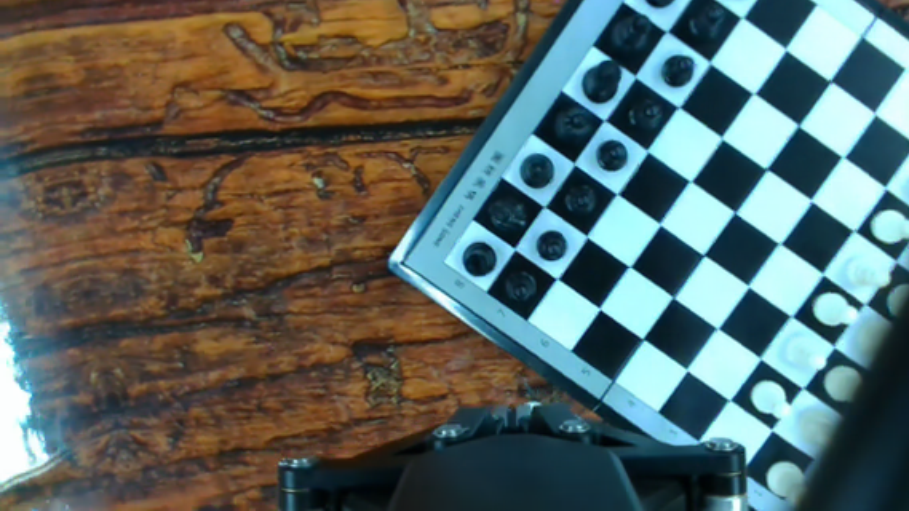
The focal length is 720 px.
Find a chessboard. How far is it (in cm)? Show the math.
Location: (676, 232)
Endpoints: (529, 63), (896, 315)
Size in pixels = √((896 − 529)² + (315 − 63)²) = 445 px
Physical size ≈ 19.1 cm
Depth = focal length × physical size ÷ size in pixels = 720 × 19.1 ÷ 445 = 30.9 cm
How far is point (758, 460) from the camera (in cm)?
31.6
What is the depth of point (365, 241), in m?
0.327
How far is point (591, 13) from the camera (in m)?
0.305
